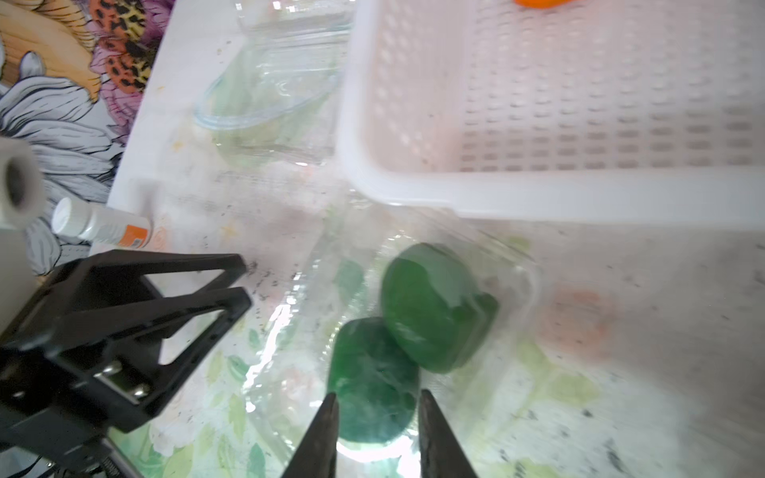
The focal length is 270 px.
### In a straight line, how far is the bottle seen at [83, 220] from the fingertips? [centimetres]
40.4

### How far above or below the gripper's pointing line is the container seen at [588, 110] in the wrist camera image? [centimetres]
8.5 up

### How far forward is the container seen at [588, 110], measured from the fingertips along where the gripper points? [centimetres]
14.2

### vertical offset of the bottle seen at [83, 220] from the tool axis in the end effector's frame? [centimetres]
2.1 down

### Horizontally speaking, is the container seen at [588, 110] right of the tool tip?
Yes

